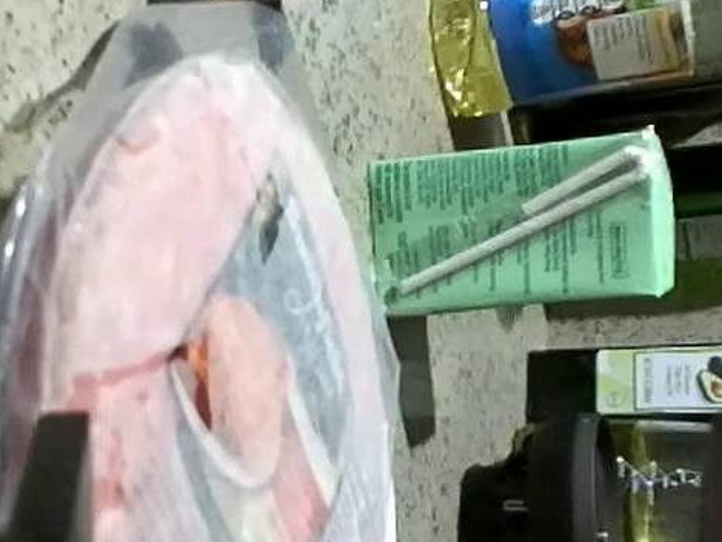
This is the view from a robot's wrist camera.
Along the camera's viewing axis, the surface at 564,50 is 57.0 centimeters out.
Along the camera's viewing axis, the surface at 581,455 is 54.1 centimeters out.
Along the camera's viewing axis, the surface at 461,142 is 62.4 centimeters out.
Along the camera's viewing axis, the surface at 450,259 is 46.1 centimeters out.
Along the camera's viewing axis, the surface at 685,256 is 77.2 centimeters out.
